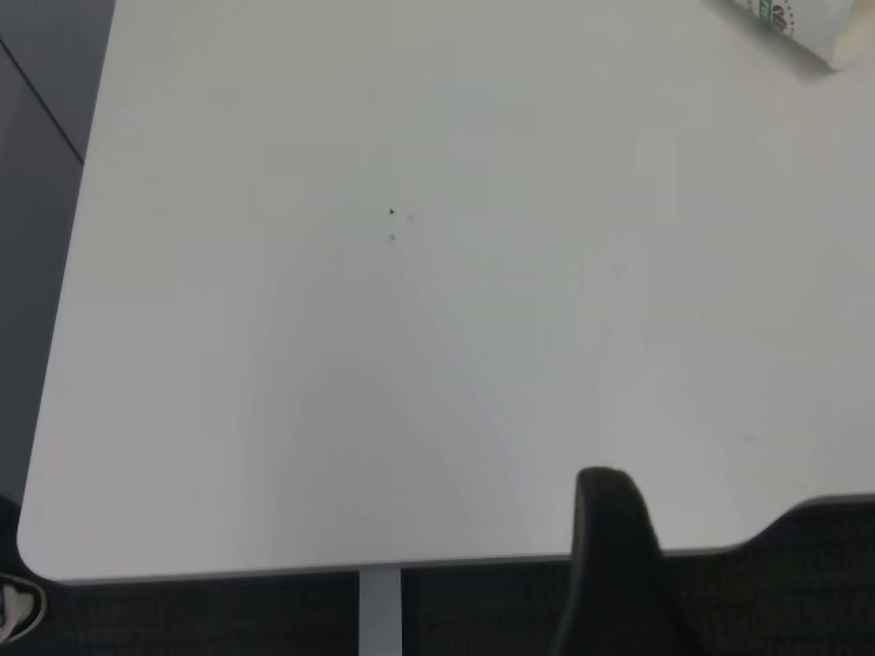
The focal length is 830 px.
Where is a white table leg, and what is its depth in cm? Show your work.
Pixel: (378, 584)
Edge pixels: (360, 612), (401, 612)
Apparent span = 401 - 360 = 41 px
Actual span ≈ 6.3 cm
Depth = focal length × actual span / apparent span = 830 × 6.3 / 41 = 127.5 cm
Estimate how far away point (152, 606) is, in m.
1.341
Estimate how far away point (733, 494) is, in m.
0.490
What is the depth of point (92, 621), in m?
1.338
